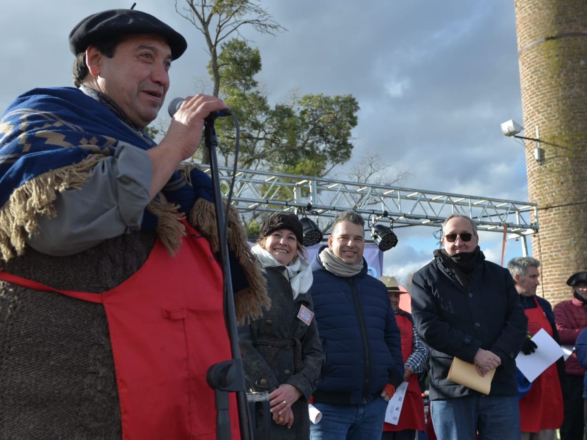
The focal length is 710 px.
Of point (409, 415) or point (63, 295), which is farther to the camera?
point (409, 415)

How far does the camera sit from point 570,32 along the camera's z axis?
52.8 ft

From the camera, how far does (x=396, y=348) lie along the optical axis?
4.79 metres

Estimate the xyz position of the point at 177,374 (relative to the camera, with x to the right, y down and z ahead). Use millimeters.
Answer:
(-248, 331, 1514)

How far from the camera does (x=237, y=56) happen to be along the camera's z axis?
18.6 metres

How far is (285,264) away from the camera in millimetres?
4143

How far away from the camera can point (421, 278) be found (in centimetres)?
472

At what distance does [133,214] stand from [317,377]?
2.61 metres

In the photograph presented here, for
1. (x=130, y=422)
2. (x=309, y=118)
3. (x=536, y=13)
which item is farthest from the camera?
(x=309, y=118)

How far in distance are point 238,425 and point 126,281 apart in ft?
1.47

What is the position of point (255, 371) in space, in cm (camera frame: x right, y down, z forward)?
(-20, 78, 363)

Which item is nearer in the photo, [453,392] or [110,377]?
[110,377]

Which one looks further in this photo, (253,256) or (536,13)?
(536,13)

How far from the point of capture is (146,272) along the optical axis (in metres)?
1.55

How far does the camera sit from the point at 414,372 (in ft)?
20.1

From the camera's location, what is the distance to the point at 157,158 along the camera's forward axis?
4.98 ft

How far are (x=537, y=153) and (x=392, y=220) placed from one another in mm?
5551

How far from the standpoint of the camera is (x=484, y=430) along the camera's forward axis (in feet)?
14.7

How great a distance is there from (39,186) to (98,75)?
487mm

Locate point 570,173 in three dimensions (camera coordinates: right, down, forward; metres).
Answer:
(6.31, -1.06, 16.12)

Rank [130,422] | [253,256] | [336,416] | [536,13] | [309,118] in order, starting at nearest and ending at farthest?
[130,422] < [253,256] < [336,416] < [536,13] < [309,118]

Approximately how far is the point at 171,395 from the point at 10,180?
0.56 metres

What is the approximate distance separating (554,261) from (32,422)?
16.0 m
